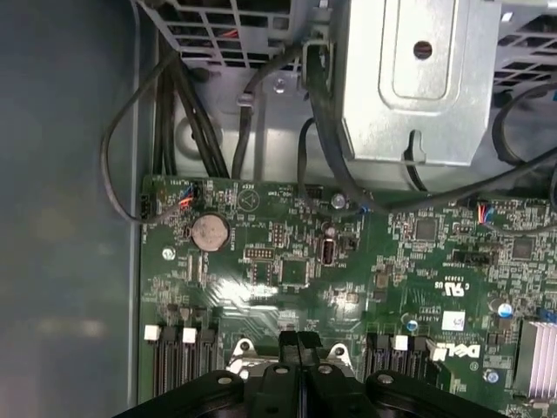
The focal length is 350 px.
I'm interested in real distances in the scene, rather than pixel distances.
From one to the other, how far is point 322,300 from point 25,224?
15.1 centimetres

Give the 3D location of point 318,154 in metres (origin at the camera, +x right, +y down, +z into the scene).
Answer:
(0.025, -0.036, 0.209)

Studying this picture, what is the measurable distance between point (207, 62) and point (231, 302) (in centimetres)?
13.7

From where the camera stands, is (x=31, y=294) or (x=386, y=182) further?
(x=386, y=182)

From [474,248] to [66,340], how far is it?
0.213m

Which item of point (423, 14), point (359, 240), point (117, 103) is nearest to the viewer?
point (423, 14)

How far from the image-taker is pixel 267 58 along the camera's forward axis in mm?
179

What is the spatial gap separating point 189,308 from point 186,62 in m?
0.140

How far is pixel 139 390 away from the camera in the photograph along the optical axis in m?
0.207

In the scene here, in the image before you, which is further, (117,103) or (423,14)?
(117,103)

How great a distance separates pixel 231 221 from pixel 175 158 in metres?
0.054

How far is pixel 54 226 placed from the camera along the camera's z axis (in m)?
0.124

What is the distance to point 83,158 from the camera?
13.9 centimetres

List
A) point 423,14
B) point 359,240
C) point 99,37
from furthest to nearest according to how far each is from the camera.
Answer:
point 359,240
point 99,37
point 423,14

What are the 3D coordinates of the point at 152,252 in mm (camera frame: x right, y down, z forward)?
(-72, 23, 200)

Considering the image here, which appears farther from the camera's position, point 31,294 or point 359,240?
point 359,240

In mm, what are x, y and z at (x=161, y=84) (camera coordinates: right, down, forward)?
(-69, -77, 204)

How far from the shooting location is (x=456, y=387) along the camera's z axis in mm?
210

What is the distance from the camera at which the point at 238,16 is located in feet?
0.443

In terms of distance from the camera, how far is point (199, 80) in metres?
0.207

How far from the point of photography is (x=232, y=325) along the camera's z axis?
0.205m

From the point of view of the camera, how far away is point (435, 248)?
202 millimetres

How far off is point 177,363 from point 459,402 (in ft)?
0.523
